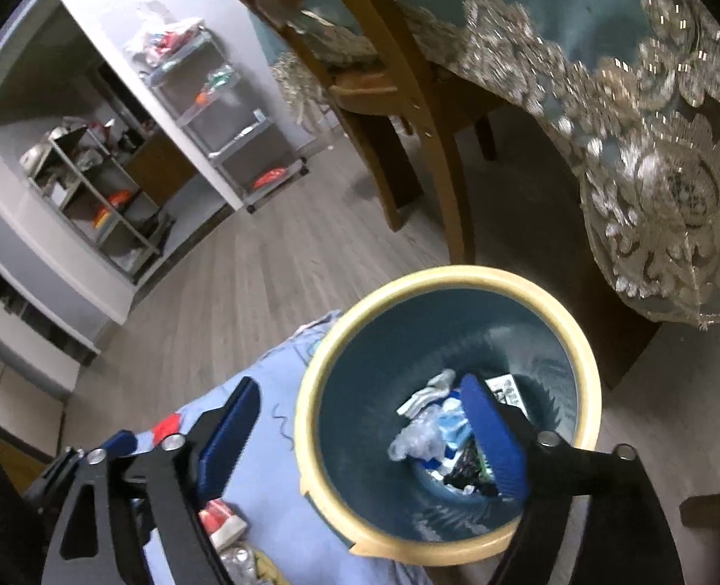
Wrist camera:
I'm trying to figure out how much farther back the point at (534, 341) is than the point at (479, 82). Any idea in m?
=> 0.052m
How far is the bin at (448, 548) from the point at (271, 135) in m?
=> 1.519m
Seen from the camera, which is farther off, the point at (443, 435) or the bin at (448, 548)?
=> the point at (443, 435)
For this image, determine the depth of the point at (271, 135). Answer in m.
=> 1.256m
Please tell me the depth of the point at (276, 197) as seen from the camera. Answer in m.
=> 1.285m
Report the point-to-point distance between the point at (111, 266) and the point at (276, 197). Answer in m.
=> 1.494m
